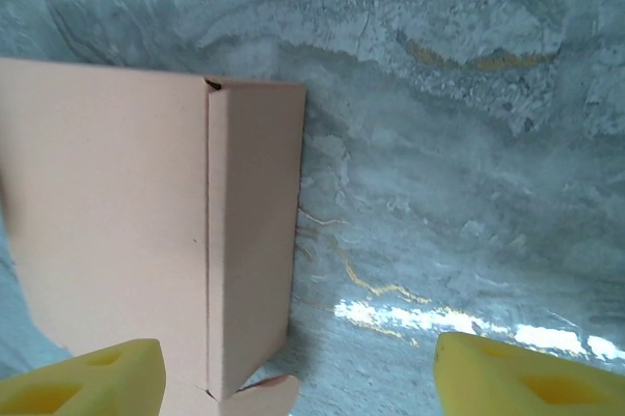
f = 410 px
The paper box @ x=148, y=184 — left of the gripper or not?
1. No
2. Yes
2. Yes
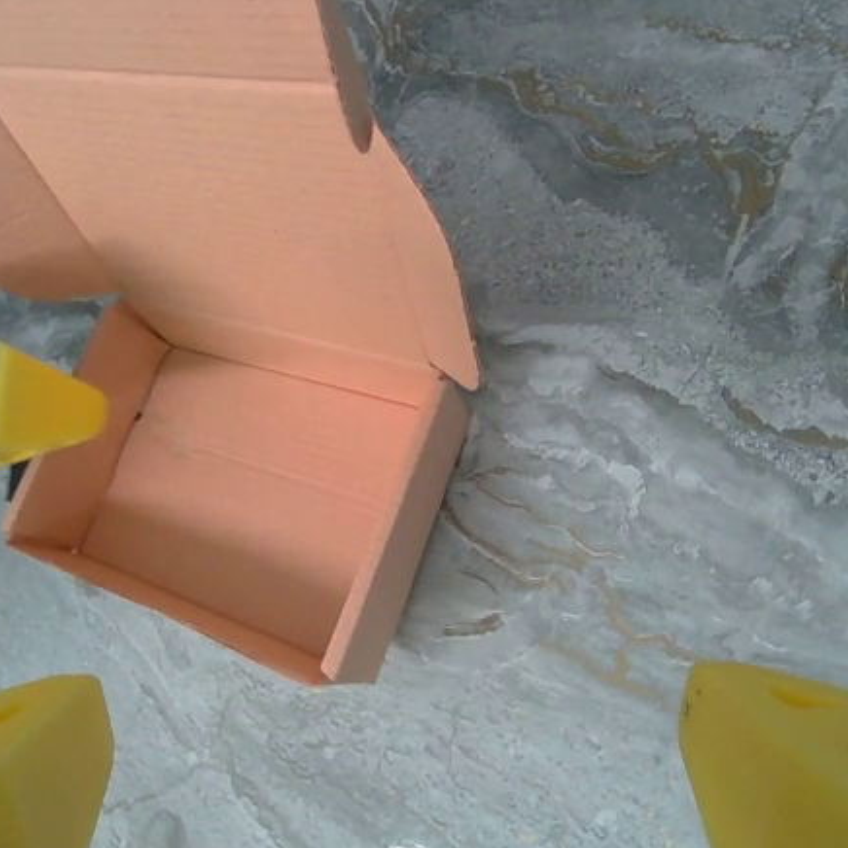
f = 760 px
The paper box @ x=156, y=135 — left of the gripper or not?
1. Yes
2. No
1. Yes
